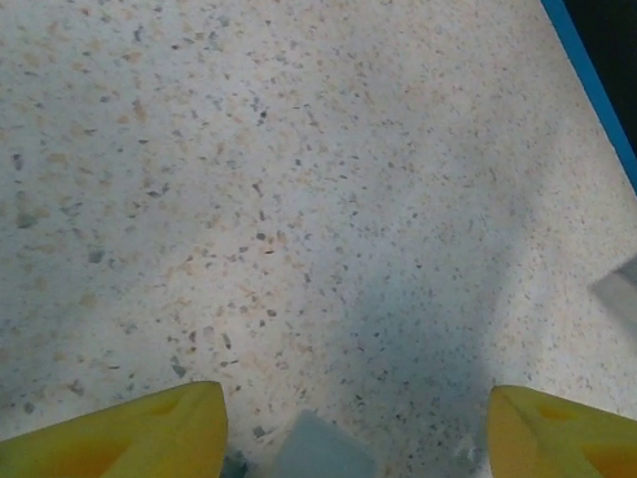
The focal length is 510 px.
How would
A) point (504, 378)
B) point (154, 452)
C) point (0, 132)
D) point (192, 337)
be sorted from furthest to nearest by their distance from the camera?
1. point (504, 378)
2. point (192, 337)
3. point (0, 132)
4. point (154, 452)

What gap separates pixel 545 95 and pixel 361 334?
260mm

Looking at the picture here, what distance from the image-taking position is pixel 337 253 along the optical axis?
0.184 meters

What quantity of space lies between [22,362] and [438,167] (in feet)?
0.607

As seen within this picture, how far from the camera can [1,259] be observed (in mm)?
116

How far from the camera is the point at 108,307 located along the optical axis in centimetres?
12.9

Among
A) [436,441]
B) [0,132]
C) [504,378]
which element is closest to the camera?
[0,132]

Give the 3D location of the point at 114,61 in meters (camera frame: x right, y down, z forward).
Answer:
(-0.057, -0.050, 0.142)

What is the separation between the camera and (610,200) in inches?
15.56

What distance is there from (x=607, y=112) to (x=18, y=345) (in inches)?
19.53

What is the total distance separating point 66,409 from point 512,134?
0.893ft

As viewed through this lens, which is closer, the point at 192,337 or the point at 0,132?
the point at 0,132

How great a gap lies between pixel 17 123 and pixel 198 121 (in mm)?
49

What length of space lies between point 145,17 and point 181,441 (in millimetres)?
127

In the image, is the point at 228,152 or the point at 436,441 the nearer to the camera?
the point at 228,152

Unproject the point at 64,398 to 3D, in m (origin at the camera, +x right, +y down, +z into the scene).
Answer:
(-0.058, 0.036, 0.119)

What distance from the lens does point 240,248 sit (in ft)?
0.516

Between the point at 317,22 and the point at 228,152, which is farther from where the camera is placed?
the point at 317,22

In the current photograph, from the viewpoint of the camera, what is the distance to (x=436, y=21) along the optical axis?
0.875ft

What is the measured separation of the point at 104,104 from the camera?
138 millimetres

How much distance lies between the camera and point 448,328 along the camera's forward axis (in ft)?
0.719

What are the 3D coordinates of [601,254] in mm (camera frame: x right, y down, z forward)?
(208, 12, 358)

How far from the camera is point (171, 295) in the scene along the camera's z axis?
5.52 inches
